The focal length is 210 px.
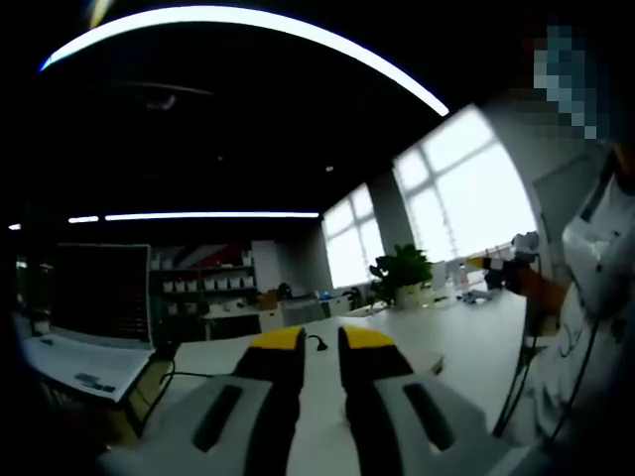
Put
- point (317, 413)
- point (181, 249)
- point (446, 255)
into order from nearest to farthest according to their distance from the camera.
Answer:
point (317, 413)
point (446, 255)
point (181, 249)

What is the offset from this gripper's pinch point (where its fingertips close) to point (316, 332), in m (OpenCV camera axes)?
(-0.032, 0.419, 0.813)

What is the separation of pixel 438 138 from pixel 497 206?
1.286 meters

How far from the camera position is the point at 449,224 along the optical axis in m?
2.388

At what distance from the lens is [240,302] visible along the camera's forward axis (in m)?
2.914

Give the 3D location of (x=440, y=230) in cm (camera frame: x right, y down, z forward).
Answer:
(160.2, -8.2, 252.3)

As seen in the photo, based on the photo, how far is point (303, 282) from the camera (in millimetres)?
5484

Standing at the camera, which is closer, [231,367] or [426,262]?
[231,367]

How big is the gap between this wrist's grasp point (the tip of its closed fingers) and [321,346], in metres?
0.616

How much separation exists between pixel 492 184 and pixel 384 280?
196.5 cm

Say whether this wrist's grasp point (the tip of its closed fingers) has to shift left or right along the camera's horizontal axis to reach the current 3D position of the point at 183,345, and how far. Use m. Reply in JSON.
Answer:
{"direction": "left", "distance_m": 0.694}

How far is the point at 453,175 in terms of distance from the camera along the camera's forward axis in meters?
2.270

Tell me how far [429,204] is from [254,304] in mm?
3134

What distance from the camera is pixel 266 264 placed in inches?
206.79

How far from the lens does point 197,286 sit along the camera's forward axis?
4226 mm

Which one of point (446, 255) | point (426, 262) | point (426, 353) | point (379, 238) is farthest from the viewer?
point (379, 238)

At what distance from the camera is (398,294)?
1.080 metres

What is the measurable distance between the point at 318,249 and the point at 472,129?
4106mm

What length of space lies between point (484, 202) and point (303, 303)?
268.4 centimetres

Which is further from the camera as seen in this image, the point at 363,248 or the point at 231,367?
the point at 363,248

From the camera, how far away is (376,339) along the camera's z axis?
95mm

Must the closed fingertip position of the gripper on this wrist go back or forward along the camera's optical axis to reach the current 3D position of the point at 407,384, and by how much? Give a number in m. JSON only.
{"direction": "back", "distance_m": 0.067}

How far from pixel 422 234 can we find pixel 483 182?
1.195 metres

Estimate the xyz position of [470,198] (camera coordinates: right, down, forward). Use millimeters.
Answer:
(1853, -473, 2094)

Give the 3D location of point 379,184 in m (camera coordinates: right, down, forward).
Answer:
(0.991, -0.905, 3.475)

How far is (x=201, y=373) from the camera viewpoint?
1.427 ft

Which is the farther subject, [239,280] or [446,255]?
[239,280]
